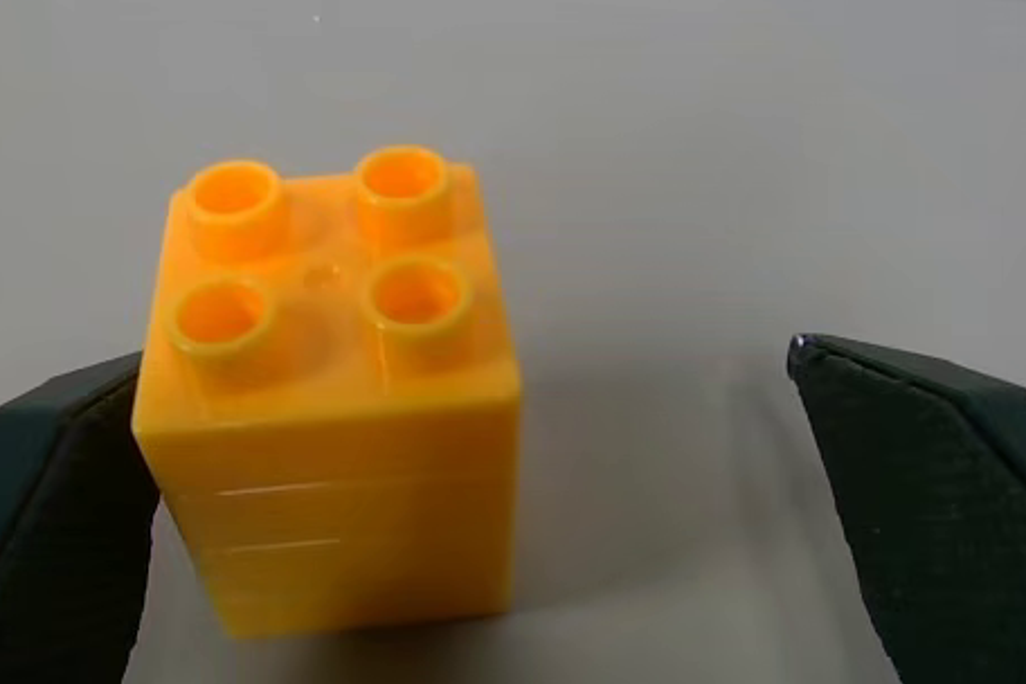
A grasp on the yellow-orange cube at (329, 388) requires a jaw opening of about 3 centimeters.
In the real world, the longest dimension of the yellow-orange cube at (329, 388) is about 5 centimeters.
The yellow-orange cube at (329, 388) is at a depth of 7 centimeters.
